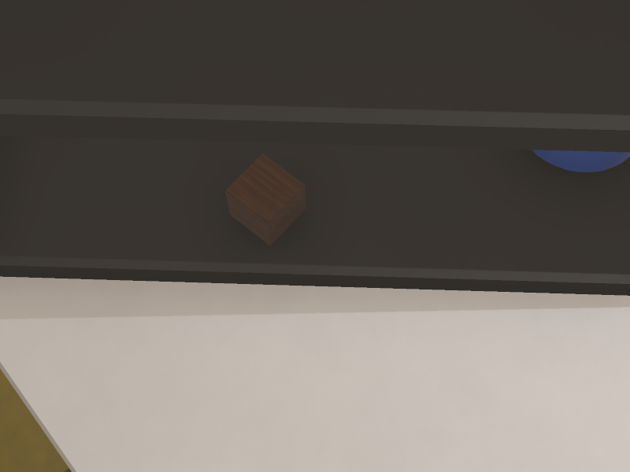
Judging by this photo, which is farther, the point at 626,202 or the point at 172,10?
the point at 626,202

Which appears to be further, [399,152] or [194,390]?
[399,152]

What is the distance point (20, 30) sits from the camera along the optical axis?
36.8 cm

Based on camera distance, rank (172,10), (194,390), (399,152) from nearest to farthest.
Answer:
(172,10) → (194,390) → (399,152)

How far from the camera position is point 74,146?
1.694ft

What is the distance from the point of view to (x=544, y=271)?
0.482 metres

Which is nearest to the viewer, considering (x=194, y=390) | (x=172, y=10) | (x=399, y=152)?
(x=172, y=10)

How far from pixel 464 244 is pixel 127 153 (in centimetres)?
19.1

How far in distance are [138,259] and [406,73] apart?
0.197 metres

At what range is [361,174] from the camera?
507 millimetres

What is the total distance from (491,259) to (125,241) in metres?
0.193

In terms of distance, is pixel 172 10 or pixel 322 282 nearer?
pixel 172 10

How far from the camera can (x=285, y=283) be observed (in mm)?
495

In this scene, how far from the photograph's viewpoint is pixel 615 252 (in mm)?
486

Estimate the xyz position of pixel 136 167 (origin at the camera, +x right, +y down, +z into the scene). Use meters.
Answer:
(-0.098, -0.038, 0.511)

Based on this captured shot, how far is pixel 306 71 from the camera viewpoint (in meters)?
0.358

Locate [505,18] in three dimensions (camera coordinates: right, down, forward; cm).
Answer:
(7.6, -8.6, 36.8)

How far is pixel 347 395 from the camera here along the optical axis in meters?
0.471

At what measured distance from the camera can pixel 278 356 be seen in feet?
1.576

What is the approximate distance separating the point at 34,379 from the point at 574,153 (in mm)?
303

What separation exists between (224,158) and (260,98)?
0.162 meters

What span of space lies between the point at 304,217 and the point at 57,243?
0.131 metres

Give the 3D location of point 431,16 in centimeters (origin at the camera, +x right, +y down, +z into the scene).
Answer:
(4.6, -8.7, 36.9)
